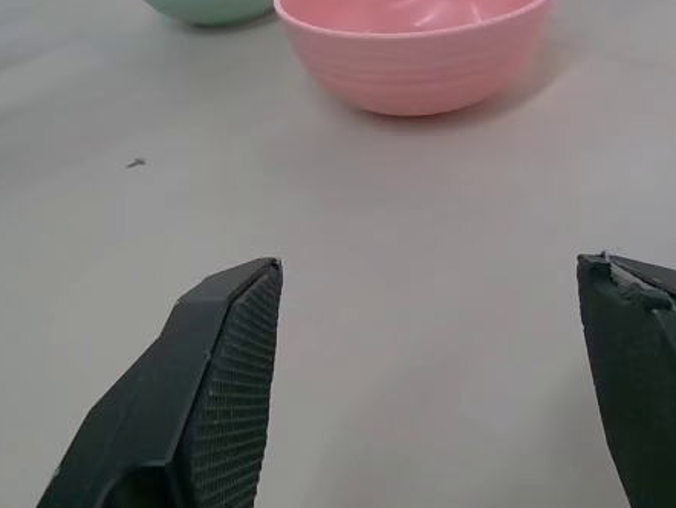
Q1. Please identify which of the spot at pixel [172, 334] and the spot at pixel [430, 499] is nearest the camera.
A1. The spot at pixel [172, 334] is closest.

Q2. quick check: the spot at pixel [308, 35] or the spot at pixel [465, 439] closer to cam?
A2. The spot at pixel [465, 439], I think.

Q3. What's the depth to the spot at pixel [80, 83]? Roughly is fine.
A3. It's roughly 36 centimetres from the lens.

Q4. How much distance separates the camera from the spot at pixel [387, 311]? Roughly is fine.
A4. I'd estimate 19 centimetres.

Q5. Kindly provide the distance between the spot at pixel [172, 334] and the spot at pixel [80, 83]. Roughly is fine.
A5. Straight line: 33 centimetres.

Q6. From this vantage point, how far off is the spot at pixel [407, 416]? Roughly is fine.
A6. I'd estimate 15 centimetres.

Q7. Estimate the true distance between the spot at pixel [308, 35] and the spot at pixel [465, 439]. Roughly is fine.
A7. Best guess: 18 centimetres.

